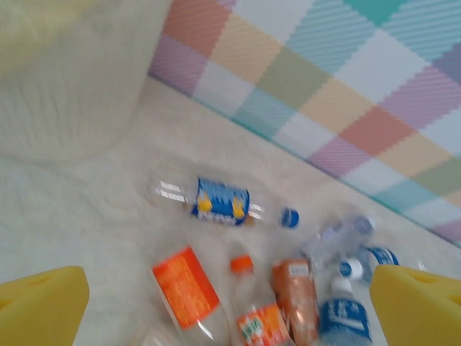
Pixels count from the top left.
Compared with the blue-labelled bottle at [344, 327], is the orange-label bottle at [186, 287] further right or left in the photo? left
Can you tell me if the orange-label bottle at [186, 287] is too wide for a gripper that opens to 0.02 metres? Yes
